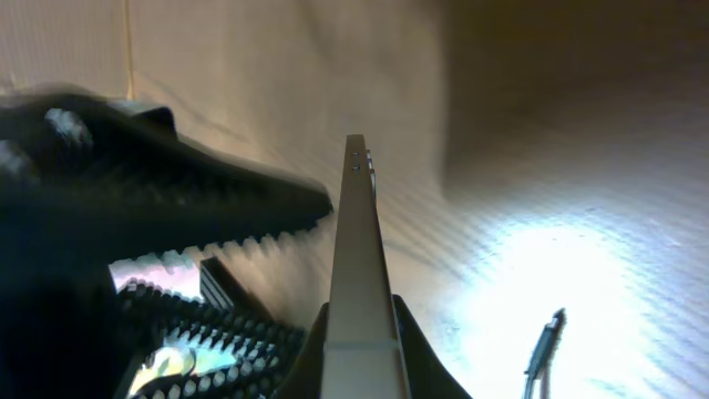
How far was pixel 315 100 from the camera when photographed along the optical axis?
297mm

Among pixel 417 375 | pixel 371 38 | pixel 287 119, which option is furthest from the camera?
pixel 287 119

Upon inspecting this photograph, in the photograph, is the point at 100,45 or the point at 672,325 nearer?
the point at 672,325

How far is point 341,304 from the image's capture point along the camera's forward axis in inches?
3.15

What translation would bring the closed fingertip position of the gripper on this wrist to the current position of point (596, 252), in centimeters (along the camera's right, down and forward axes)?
(11.6, -0.9, 7.4)

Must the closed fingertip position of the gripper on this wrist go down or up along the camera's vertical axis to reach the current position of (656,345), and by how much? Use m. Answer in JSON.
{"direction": "down", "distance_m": 0.031}

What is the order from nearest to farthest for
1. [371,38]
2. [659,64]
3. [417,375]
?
[417,375] < [659,64] < [371,38]

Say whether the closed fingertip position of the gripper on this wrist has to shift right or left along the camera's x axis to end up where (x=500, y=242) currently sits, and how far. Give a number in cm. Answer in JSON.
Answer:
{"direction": "right", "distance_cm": 8.4}

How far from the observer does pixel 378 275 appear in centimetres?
8.7

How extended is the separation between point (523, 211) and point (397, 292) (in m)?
0.12

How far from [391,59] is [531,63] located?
9.0 cm

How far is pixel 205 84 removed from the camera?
1.454ft

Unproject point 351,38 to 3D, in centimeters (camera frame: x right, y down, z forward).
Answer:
(0.0, -11.4, 25.7)

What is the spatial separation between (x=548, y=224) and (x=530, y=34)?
0.309 ft

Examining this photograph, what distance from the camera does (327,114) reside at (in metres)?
0.29

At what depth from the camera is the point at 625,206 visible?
157 mm

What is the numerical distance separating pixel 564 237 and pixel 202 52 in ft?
1.42

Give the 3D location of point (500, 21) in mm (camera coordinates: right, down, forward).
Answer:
(76, -90, 182)

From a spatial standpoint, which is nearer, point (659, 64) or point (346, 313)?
point (346, 313)

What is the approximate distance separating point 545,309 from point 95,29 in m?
0.77

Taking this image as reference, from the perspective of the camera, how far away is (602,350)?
0.17m

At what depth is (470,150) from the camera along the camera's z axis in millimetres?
206

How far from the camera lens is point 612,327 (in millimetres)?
169

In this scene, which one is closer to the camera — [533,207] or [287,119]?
[533,207]

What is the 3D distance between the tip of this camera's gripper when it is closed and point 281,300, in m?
0.32

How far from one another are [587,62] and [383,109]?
12.1 centimetres

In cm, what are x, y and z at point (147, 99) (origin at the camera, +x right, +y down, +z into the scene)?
(-35.3, -17.1, 62.0)
